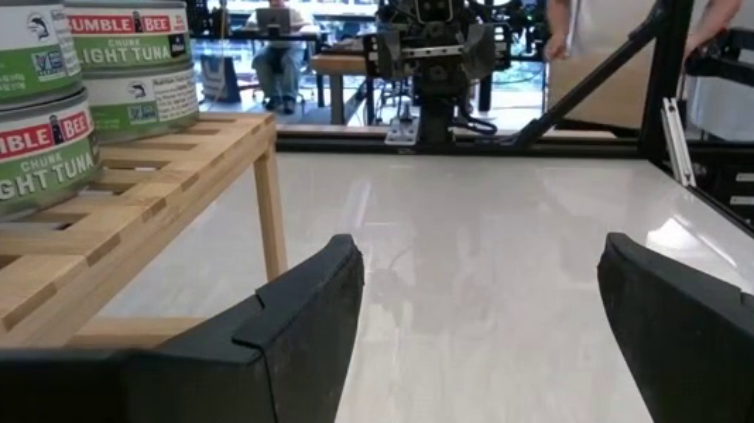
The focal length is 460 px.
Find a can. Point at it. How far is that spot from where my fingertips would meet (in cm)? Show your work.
Where the fingertips would meet: at (479, 259), depth ≈ 11.0 cm
Can: at (130, 33), depth ≈ 23.2 cm
Ahead = object depth - fingertip depth = 23.2 - 11.0 = 12.2 cm
Right of the fingertips ≈ -16.8 cm
Down from the fingertips ≈ -9.5 cm
Total distance = sqrt(ahead^2 + right^2 + down^2) = sqrt(12.2^2 + (-16.8)^2 + (-9.5)^2) = 22.8 cm
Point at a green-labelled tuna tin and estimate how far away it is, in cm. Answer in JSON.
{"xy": [30, 61], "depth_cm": 15.8}
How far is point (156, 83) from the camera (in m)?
0.246
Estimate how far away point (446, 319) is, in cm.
36.8
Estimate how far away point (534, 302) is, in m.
0.392
